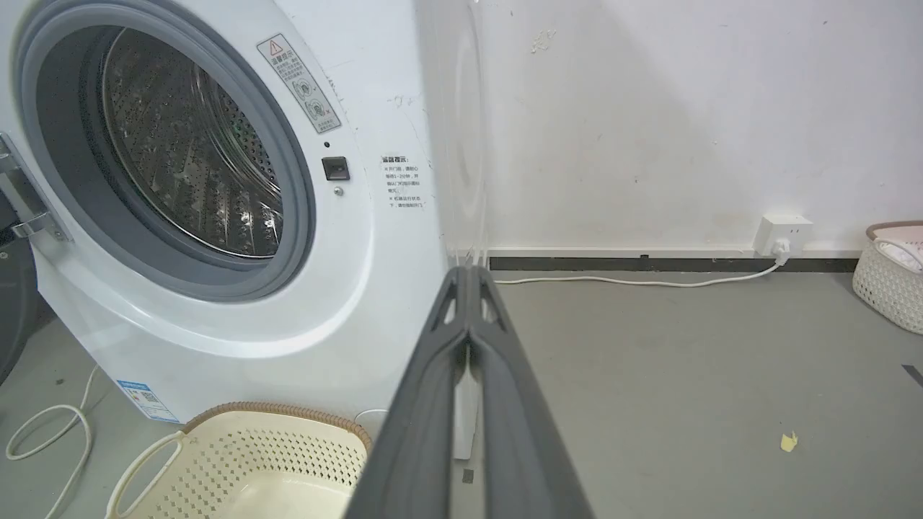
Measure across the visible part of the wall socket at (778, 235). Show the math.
Actual span ≈ 11.6 cm
Opposite edges: (756, 235), (810, 235)
Span in the image = 810 − 756 = 54 px
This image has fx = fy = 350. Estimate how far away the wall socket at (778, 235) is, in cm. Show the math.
Distance = focal length × actual span / span in the image = 350 × 11.6 / 54 = 75.2 cm
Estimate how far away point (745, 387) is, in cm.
62.2
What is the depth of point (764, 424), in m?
0.559
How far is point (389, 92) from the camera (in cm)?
26.7
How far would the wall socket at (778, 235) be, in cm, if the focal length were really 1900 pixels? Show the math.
Distance = focal length × actual span / span in the image = 1900 × 11.6 / 54 = 408.1 cm
